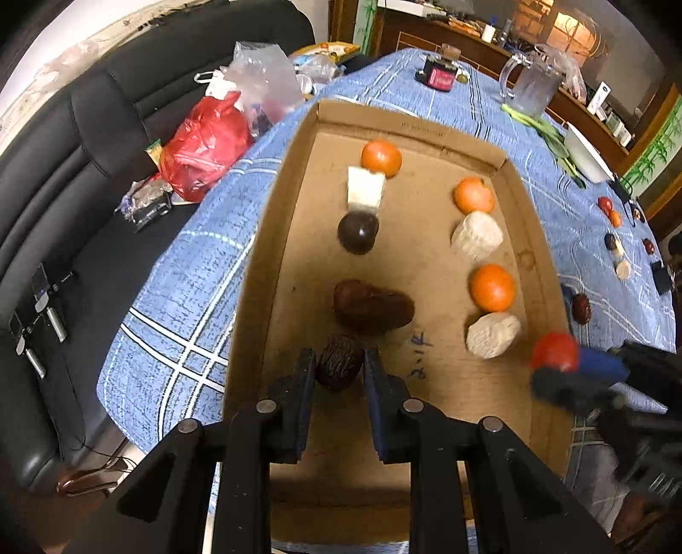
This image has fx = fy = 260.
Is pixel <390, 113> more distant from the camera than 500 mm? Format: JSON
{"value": false}
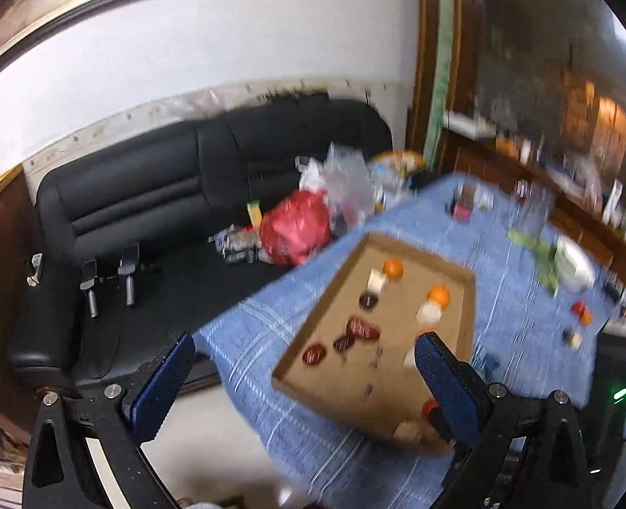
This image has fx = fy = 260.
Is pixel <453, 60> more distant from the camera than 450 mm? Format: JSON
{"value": true}
